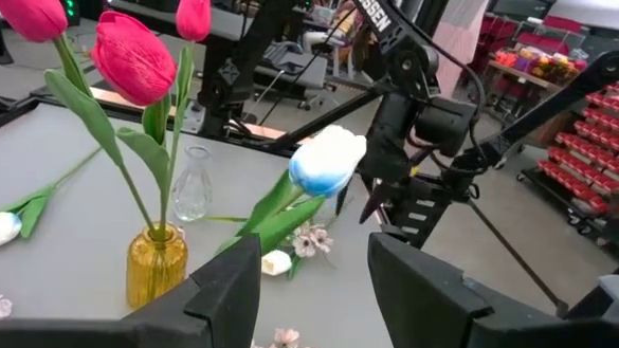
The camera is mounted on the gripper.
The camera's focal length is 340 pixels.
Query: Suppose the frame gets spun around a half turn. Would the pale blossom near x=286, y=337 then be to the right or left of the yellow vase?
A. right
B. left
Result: B
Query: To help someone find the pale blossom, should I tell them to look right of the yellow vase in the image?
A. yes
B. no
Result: A
